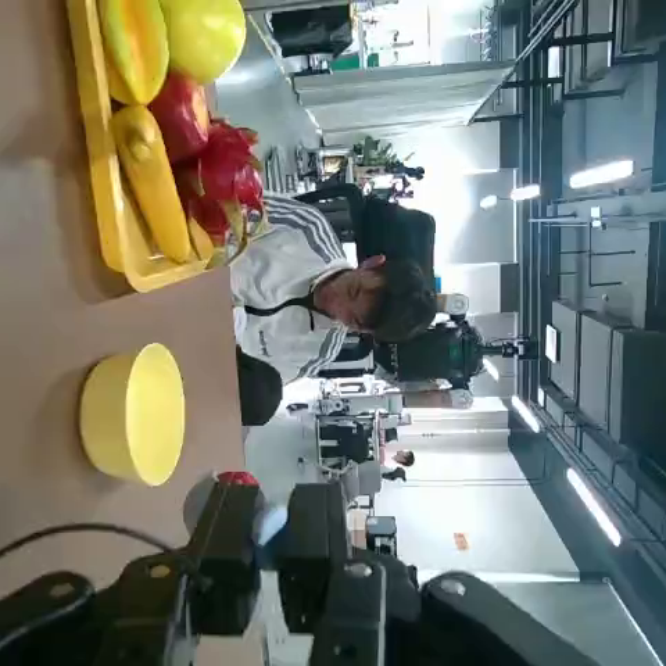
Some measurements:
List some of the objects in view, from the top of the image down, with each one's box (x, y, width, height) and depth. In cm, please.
- yellow tray: [67, 0, 151, 293]; 44.2 cm
- yellow mango: [100, 0, 69, 104]; 42.7 cm
- red apple: [148, 71, 63, 93]; 48.5 cm
- yellow mango: [111, 105, 80, 157]; 47.4 cm
- black office chair: [297, 185, 139, 177]; 143.8 cm
- yellow bowl: [79, 344, 106, 142]; 48.9 cm
- black office chair: [366, 516, 31, 42]; 270.7 cm

